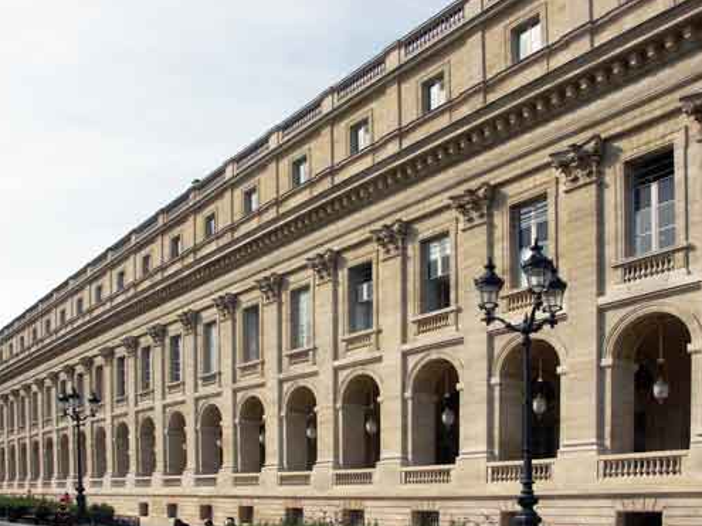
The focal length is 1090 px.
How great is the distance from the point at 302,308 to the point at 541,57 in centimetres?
1684

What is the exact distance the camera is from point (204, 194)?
175 feet

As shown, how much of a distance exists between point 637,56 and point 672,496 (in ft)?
35.7

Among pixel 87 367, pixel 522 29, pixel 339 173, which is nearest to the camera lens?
pixel 522 29

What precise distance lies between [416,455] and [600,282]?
10.1 m

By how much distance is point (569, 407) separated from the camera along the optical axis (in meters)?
28.9

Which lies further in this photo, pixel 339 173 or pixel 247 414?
pixel 247 414

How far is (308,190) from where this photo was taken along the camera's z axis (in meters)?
43.0

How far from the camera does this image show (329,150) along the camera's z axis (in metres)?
41.8

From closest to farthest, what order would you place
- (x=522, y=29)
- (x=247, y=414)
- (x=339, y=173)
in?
(x=522, y=29) → (x=339, y=173) → (x=247, y=414)

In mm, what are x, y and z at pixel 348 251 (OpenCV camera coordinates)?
(-106, -419, 40545)

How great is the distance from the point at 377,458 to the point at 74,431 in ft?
124

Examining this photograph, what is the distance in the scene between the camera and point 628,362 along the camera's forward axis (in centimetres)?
2816

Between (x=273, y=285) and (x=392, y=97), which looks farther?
(x=273, y=285)

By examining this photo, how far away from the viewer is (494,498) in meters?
30.9

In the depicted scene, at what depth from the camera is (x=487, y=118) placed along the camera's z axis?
32.3 m

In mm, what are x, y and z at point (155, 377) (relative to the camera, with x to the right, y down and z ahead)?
(-10486, 6154, 58430)

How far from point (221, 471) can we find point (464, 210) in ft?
69.6

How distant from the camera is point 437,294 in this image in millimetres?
35749

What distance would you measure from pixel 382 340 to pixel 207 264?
53.1ft

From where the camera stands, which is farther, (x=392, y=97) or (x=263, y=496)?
(x=263, y=496)

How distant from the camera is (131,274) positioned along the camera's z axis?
64015mm

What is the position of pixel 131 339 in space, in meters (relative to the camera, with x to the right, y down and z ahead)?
(-12.48, 4.35, 61.93)
